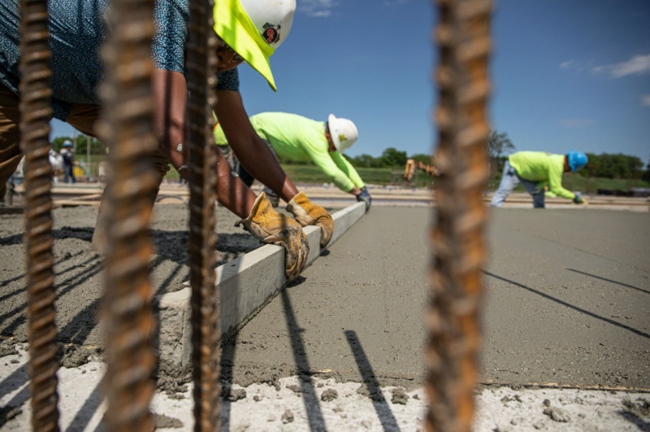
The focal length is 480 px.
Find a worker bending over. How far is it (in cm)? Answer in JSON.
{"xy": [305, 146], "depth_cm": 305.0}
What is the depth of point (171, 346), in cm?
98.3
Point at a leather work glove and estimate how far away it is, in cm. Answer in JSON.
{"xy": [278, 234], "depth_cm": 136.1}
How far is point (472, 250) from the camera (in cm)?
58.3
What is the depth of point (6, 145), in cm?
130.8
